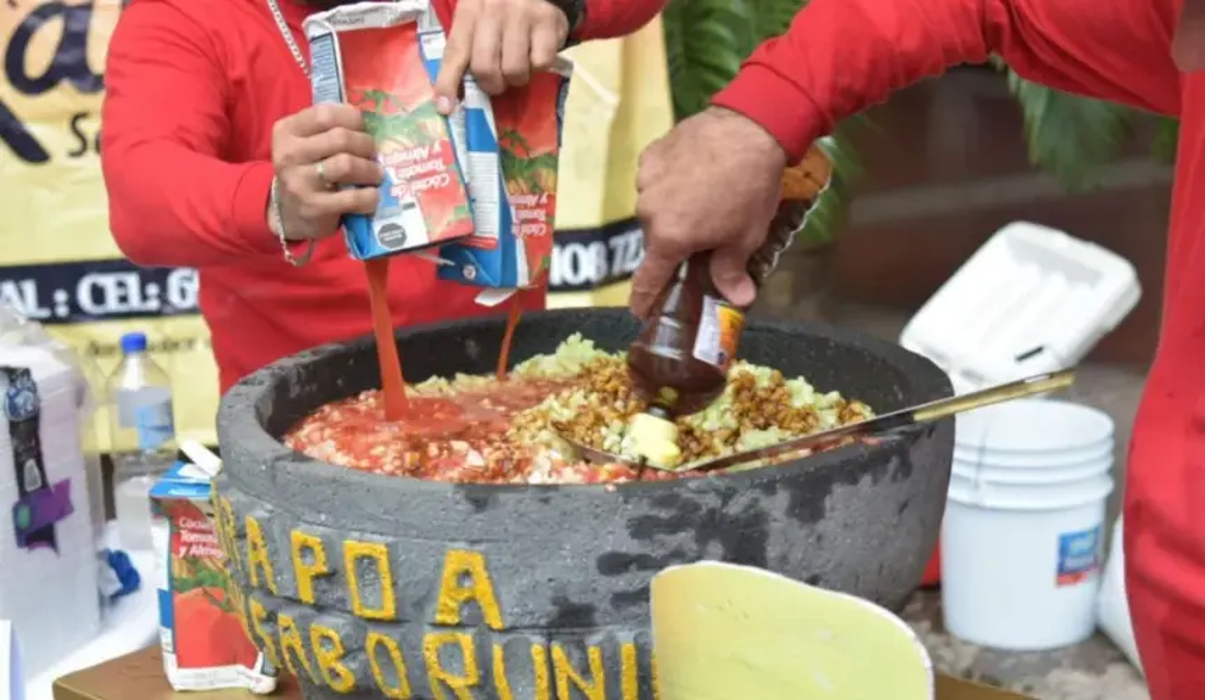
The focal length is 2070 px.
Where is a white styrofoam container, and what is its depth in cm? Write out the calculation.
Location: (1023, 305)
Edges: (908, 347), (1132, 266)
Apparent span = √((1132 - 908)² + (347 - 266)²) = 238 px
Real span ≈ 31.6 cm
Depth = focal length · real span / apparent span = 2070 · 31.6 / 238 = 274.8 cm
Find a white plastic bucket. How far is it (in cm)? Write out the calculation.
Location: (1026, 527)
Edges: (1006, 647), (1045, 401)
Apparent span = √((1045 - 1006)² + (647 - 401)²) = 249 px
Real span ≈ 30.3 cm
Depth = focal length · real span / apparent span = 2070 · 30.3 / 249 = 251.9 cm
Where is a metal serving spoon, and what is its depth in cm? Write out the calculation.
Location: (863, 427)
Edges: (590, 461), (1073, 381)
Apparent span = √((1073 - 590)² + (461 - 381)²) = 490 px
Real span ≈ 34.1 cm
Depth = focal length · real span / apparent span = 2070 · 34.1 / 490 = 144.1 cm
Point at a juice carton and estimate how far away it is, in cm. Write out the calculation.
Location: (505, 175)
Edges: (432, 16), (505, 296)
Apparent span = √((505 - 432)² + (296 - 16)²) = 289 px
Real span ≈ 21.9 cm
Depth = focal length · real span / apparent span = 2070 · 21.9 / 289 = 156.9 cm
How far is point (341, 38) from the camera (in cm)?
147.5
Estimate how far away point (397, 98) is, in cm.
150.7
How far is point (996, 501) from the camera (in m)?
2.483
